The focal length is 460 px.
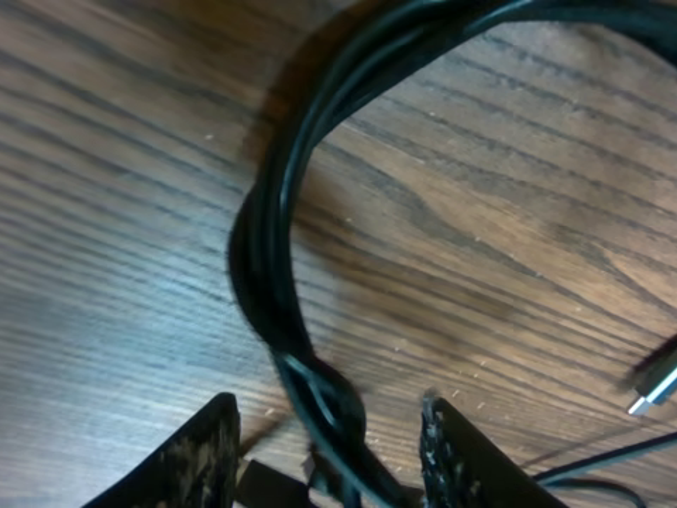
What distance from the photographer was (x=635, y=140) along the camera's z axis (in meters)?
0.110

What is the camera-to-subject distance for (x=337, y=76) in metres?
0.089

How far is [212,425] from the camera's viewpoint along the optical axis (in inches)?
2.97

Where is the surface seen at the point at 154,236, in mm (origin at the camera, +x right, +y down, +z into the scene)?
(-44, -4, 110)

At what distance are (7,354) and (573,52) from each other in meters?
0.161

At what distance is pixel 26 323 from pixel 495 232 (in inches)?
4.98

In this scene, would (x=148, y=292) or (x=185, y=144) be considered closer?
(x=185, y=144)

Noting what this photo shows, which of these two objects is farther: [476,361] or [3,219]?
[476,361]

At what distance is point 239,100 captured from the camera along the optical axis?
9.5 cm

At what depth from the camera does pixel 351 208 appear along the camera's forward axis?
0.112 m

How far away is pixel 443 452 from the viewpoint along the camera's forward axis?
0.075 m

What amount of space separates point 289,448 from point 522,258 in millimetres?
102

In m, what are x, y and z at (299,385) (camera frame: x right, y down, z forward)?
(-0.010, 0.033, 0.114)

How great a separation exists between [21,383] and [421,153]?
12.9 centimetres

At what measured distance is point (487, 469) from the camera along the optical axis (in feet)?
0.210

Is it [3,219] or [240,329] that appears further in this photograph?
[240,329]

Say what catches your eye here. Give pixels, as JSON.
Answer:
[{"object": "cables", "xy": [263, 242]}]

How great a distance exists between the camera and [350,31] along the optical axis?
3.46 inches
